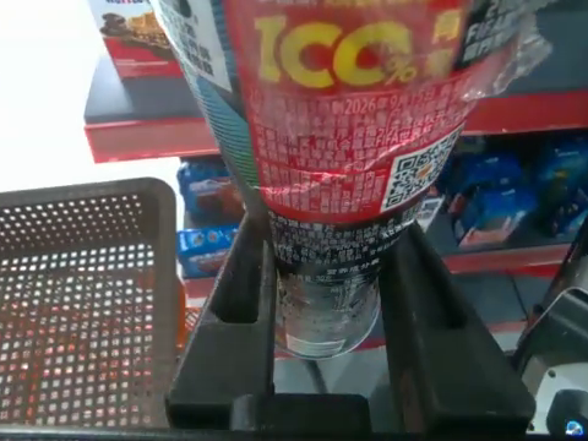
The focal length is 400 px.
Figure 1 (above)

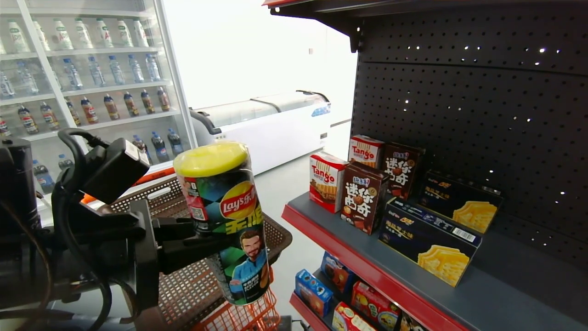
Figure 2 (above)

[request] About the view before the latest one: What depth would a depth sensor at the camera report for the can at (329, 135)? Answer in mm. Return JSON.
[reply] {"result_mm": 54}
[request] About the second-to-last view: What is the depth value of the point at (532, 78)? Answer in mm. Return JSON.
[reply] {"result_mm": 447}
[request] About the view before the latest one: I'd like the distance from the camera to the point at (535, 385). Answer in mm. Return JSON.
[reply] {"result_mm": 398}
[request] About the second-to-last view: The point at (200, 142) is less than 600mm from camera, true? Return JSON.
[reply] {"result": true}
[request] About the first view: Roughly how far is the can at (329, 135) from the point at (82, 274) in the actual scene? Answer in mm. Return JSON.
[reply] {"result_mm": 471}
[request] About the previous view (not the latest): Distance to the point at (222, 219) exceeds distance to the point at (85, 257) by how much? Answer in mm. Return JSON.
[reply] {"result_mm": 322}
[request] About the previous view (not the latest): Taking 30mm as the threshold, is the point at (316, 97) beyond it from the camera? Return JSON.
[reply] {"result": true}
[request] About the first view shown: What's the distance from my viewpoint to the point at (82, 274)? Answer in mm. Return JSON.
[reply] {"result_mm": 450}
